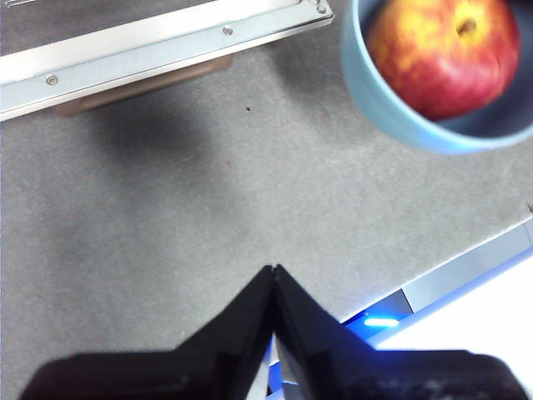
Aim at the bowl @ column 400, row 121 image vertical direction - up
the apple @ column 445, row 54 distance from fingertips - 18.3 centimetres
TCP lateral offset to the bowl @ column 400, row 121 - 7.6 centimetres right
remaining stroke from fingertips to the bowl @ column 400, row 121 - 12.7 centimetres
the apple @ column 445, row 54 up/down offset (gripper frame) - 7.3 centimetres up
